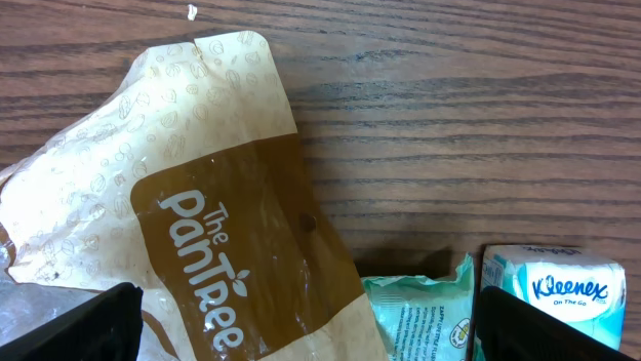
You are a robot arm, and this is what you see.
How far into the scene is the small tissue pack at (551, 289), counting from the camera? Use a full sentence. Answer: From where the picture was taken, the small tissue pack at (551, 289) is about 138 mm away.
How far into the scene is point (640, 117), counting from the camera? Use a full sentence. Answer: From where the picture was taken, point (640, 117) is about 154 mm away.
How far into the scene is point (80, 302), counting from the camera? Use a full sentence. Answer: From where the picture was taken, point (80, 302) is about 115 mm away.
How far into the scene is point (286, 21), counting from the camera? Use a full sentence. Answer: From where the picture was taken, point (286, 21) is about 142 mm away.
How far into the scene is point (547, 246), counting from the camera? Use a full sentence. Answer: From where the picture was taken, point (547, 246) is about 159 mm away.
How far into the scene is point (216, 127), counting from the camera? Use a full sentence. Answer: From where the picture was taken, point (216, 127) is about 114 mm away.
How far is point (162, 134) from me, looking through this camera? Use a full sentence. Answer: The distance between the camera and point (162, 134) comes out to 109 mm.
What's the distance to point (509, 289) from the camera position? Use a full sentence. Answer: The distance between the camera and point (509, 289) comes out to 140 mm.
